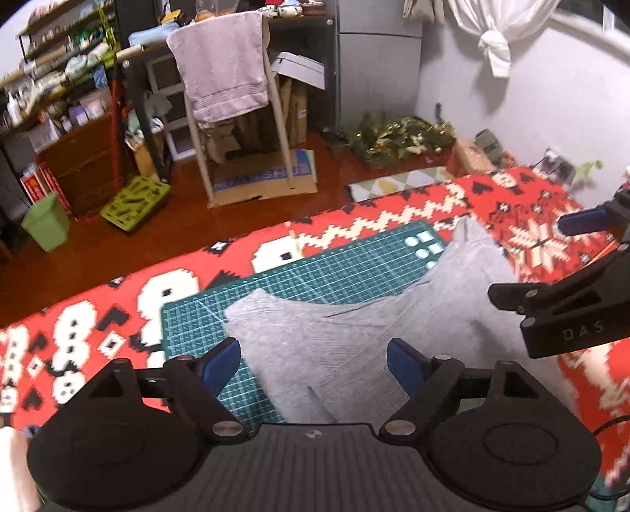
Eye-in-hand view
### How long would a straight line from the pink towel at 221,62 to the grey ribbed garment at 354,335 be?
approx. 94.5 centimetres

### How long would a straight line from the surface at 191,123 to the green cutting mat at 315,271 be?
approx. 97.3 centimetres

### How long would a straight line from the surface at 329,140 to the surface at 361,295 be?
approx. 142.4 centimetres

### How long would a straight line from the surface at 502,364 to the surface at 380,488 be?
approx. 7.1 centimetres

